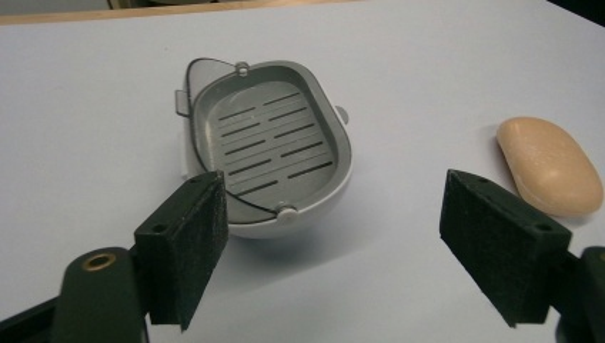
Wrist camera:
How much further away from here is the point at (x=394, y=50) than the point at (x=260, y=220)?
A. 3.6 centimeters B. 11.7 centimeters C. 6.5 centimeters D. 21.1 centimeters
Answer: D
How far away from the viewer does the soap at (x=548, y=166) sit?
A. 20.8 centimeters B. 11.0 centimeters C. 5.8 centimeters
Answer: A
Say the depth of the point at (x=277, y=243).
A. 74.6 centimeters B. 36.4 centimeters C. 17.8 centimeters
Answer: C
